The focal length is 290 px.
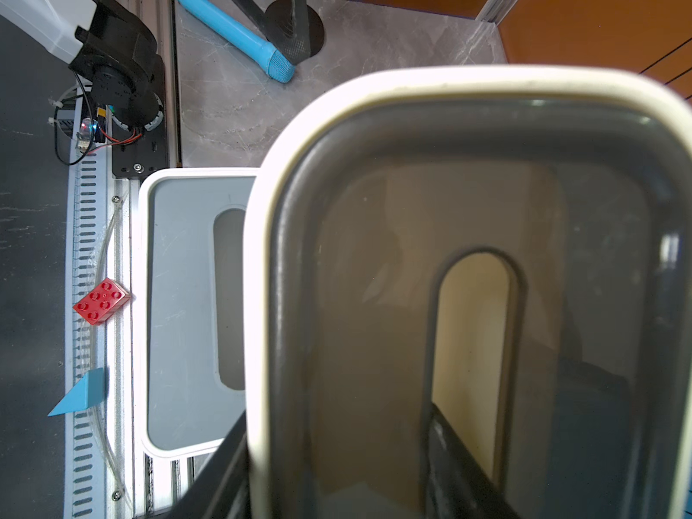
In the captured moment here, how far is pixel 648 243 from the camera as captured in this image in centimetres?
7.4

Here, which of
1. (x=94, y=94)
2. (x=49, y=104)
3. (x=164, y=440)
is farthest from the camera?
(x=49, y=104)

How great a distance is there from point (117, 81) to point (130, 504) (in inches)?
18.41

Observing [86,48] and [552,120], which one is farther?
[86,48]

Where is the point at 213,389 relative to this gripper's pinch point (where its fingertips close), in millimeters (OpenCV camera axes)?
(-86, 30, 94)

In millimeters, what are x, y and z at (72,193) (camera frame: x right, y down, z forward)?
(-378, -85, 395)

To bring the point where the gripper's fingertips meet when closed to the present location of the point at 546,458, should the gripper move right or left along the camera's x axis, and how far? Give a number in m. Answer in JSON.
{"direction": "right", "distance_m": 0.059}

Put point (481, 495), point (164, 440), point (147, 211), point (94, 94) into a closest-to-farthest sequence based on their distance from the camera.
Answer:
point (481, 495) < point (164, 440) < point (147, 211) < point (94, 94)

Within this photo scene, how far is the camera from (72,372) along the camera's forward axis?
360 millimetres

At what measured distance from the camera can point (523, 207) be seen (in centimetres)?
7.3

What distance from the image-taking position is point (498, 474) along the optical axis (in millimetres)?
89

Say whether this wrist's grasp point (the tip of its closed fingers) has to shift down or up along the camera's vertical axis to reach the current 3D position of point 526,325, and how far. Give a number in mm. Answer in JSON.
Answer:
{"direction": "up", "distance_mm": 32}

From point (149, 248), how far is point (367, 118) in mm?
193

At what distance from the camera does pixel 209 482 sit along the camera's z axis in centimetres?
6.4

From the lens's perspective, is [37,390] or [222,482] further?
[37,390]

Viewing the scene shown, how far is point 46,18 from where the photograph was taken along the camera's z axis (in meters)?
0.27

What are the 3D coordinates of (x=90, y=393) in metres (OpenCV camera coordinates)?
(-0.297, 0.145, 0.338)

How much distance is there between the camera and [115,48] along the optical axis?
0.32m

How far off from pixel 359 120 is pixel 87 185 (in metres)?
0.50

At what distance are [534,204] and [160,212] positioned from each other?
22.1 cm

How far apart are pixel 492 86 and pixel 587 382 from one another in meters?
0.08

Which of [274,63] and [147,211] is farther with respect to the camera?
[274,63]

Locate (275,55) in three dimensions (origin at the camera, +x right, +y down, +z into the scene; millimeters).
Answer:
(-116, -316, 475)

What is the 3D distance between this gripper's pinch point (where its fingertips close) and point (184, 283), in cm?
15.5

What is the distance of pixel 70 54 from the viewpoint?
0.976 ft

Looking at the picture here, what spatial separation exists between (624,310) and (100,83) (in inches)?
19.07

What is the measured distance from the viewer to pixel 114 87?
13.36 inches
